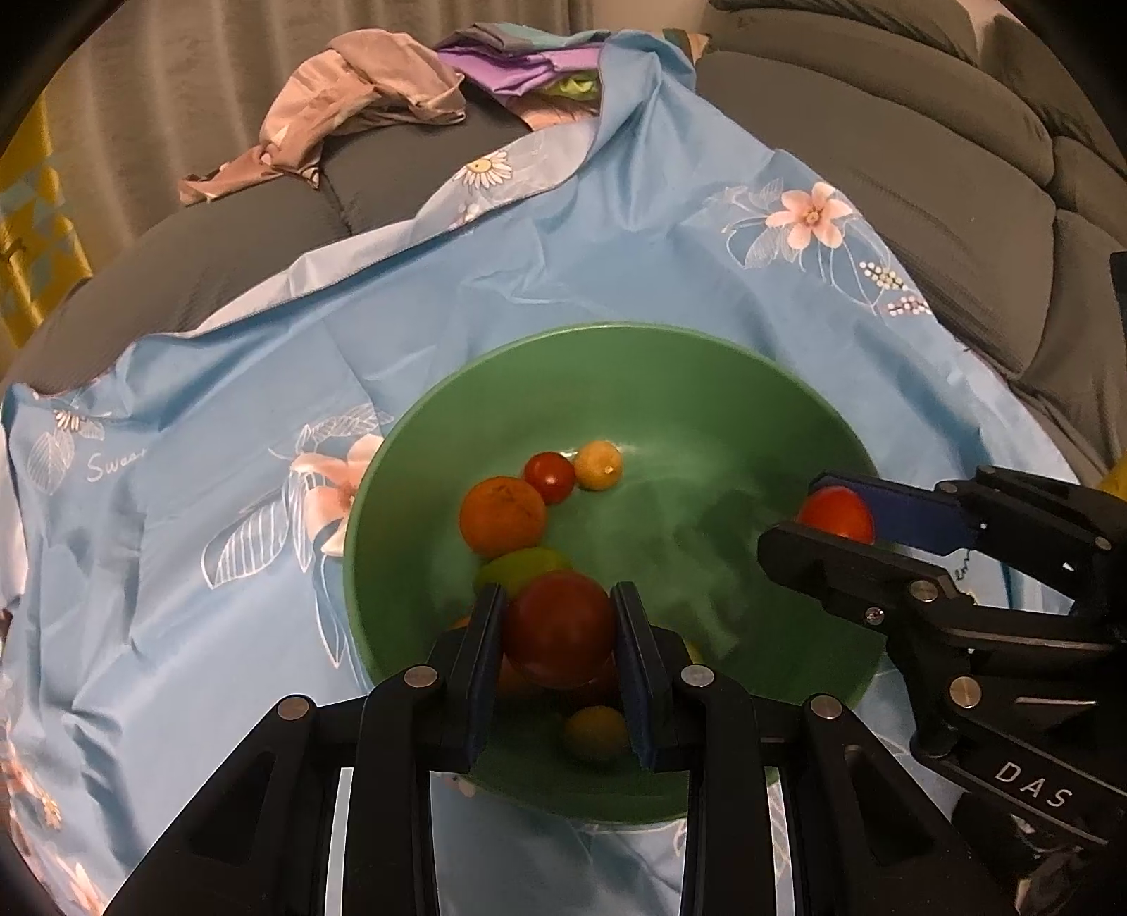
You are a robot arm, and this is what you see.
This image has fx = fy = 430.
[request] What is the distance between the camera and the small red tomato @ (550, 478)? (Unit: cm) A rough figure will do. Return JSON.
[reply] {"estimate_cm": 22}
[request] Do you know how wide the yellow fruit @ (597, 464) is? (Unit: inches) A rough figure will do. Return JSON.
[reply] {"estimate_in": 1}
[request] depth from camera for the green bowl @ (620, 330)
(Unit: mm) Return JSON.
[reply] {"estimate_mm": 202}
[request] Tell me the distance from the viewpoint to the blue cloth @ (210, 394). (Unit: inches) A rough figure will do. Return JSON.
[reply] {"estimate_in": 13}
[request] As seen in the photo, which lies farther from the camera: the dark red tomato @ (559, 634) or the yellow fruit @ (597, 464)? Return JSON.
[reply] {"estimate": "yellow fruit"}
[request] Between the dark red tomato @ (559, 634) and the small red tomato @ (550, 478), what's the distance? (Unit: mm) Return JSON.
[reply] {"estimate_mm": 129}
